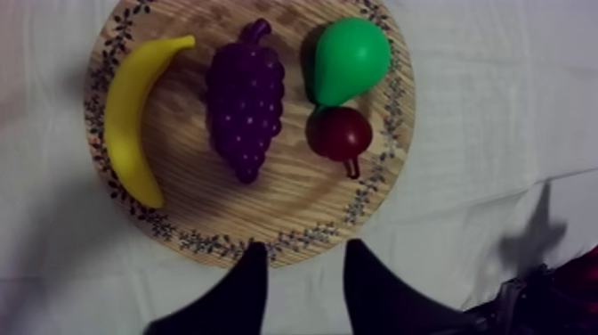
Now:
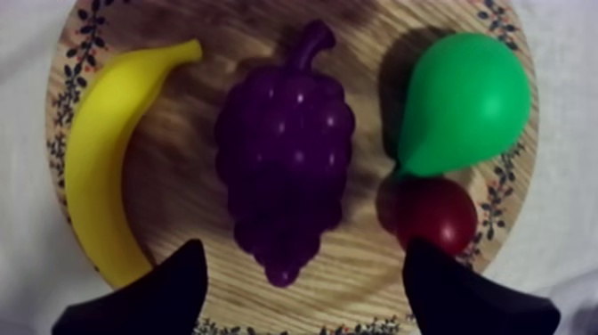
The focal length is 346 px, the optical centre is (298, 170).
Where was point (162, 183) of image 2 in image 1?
[166, 126]
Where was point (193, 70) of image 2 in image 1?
[188, 54]
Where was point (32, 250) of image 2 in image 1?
[55, 196]
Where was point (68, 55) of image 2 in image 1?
[106, 44]
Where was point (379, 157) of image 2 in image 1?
[305, 102]
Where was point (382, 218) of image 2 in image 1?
[311, 144]
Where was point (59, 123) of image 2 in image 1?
[95, 88]
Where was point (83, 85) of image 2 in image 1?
[115, 63]
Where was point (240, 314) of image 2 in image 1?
[218, 224]
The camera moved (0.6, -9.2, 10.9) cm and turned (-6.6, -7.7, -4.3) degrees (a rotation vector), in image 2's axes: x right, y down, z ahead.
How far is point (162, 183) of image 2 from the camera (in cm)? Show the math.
In image 1: (166, 126)
Lens distortion: too large to triangulate
Depth ≈ 20.1 cm
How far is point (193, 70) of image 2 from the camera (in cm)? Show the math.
In image 1: (188, 54)
Lens distortion: too large to triangulate
Depth ≈ 18.3 cm
